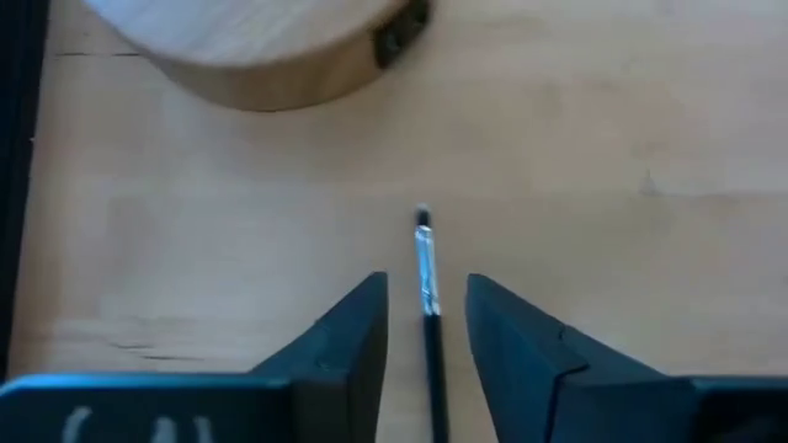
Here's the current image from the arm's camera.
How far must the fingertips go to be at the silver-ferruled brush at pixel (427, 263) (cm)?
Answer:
roughly 3.5 centimeters
